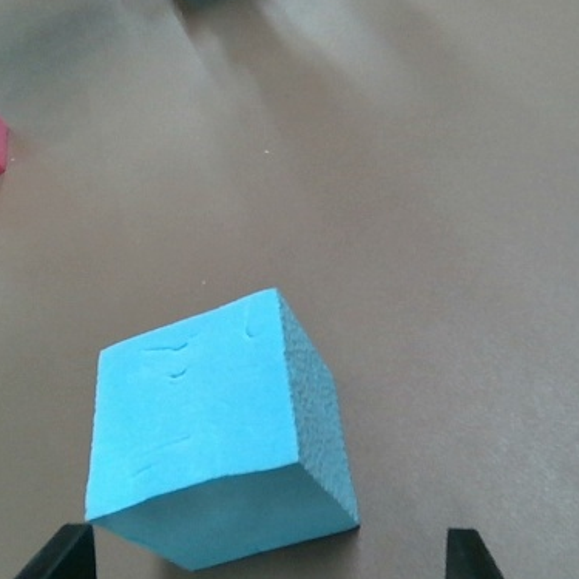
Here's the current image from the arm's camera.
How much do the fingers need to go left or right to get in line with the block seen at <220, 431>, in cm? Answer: left by 1.5
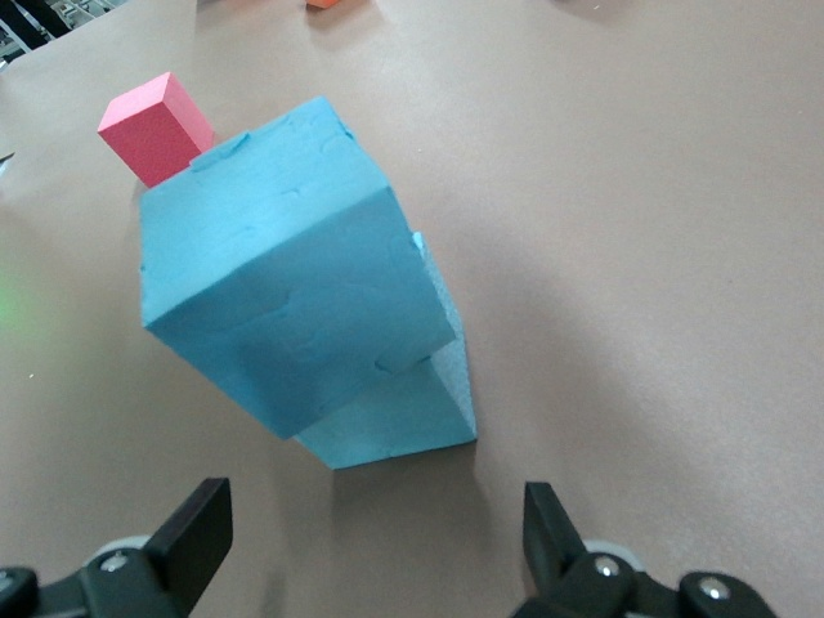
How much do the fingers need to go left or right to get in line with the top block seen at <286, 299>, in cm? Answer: left by 1.9
